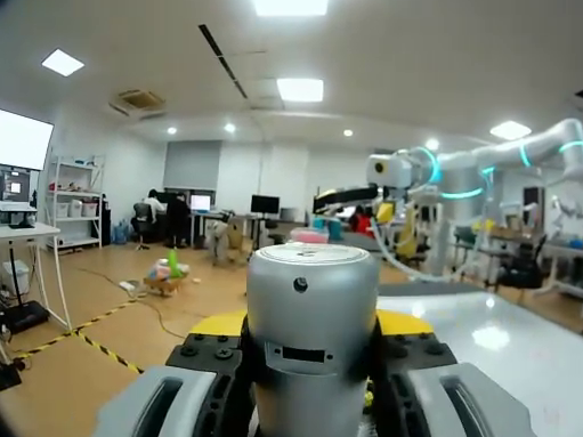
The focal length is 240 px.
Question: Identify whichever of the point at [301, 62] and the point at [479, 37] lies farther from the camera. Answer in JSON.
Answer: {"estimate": "point at [301, 62]"}

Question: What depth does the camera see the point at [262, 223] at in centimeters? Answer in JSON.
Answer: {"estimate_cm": 472}

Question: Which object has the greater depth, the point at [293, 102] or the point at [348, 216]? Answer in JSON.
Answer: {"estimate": "point at [348, 216]"}

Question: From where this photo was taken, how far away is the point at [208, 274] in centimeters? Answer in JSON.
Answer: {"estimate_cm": 314}

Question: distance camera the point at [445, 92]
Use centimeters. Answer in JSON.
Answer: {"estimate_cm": 239}

